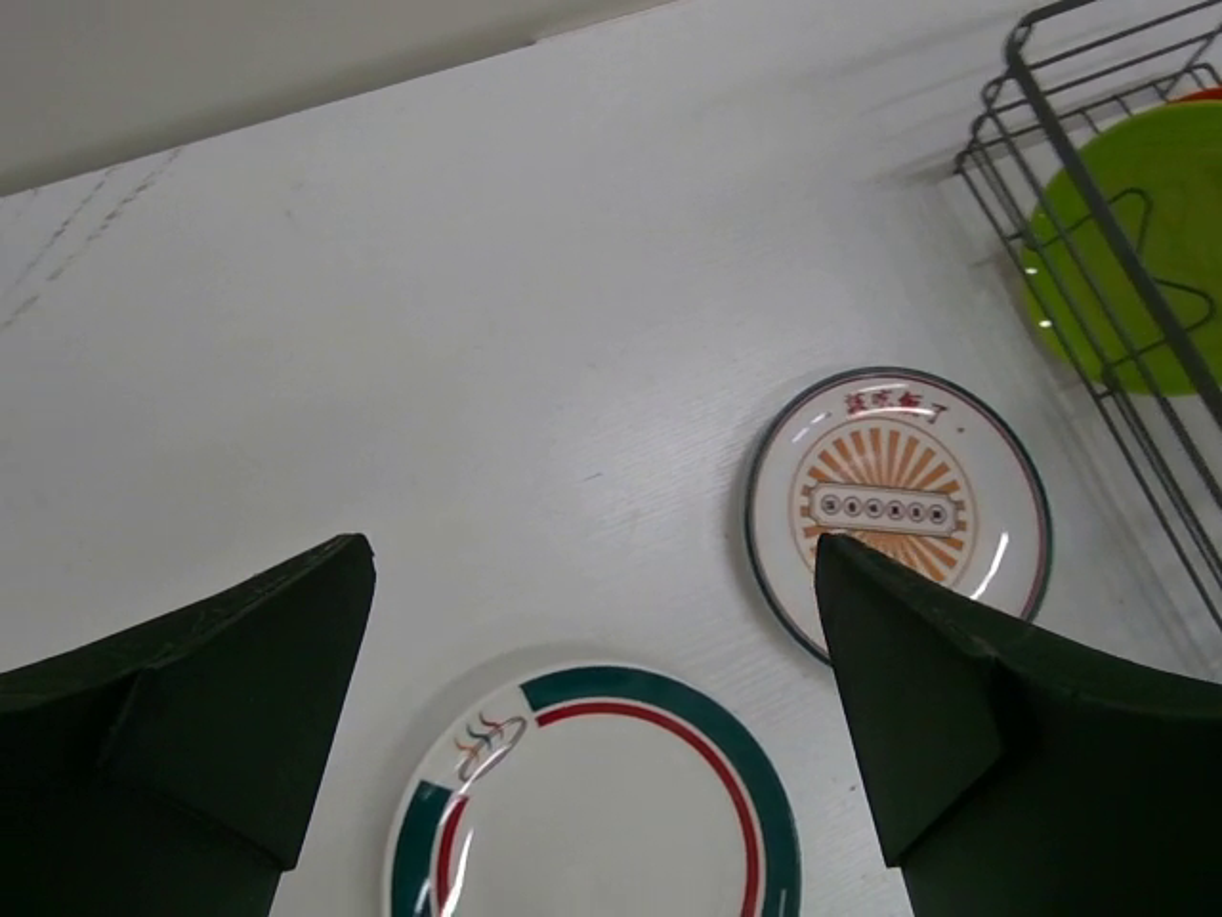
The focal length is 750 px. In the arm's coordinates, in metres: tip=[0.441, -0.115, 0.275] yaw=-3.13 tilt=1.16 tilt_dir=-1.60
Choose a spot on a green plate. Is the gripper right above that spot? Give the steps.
Green plate: pixel (1156, 163)
Where the gripper would land: (560, 629)
Offset right in the image: about 0.303 m
Offset up in the image: about 0.231 m
Image right, in the arm's axes = (cos(yaw), sin(yaw)) = (cos(-3.13), sin(-3.13)) = (-1.000, -0.012)
Image up, in the arm's axes = (-sin(yaw), cos(yaw)) = (0.012, -1.000)
Move = offset right * image right + offset up * image up = 0.303 * (-1.000, -0.012) + 0.231 * (0.012, -1.000) = (-0.300, -0.235) m
Target = tip + move = (0.441, -0.115) + (-0.300, -0.235) = (0.141, -0.350) m
Distance to move = sqrt((-0.300)^2 + (-0.235)^2) = 0.381 m
Lined up (within 0.02 m)? 0.381 >= 0.02, so no
